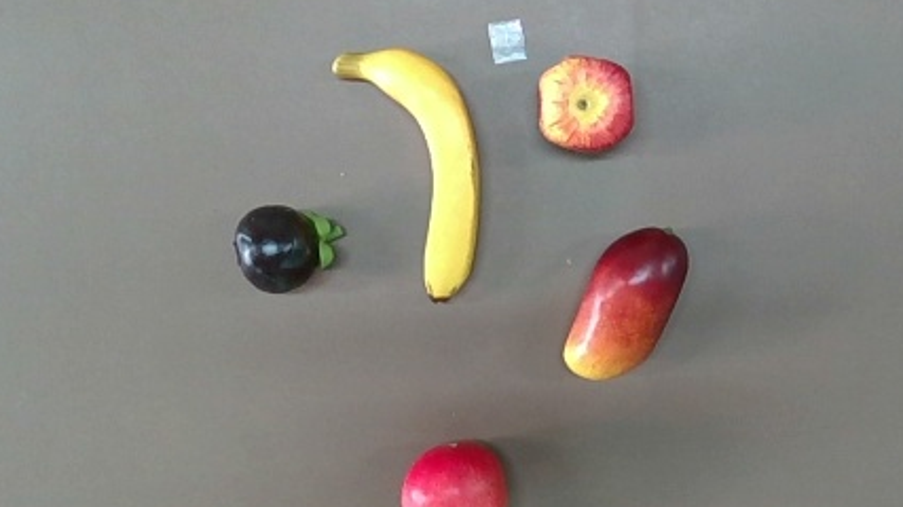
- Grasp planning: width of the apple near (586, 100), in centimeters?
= 6.3
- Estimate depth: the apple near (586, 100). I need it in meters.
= 0.548
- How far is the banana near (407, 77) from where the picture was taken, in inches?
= 22.6
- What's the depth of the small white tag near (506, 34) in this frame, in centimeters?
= 59.7
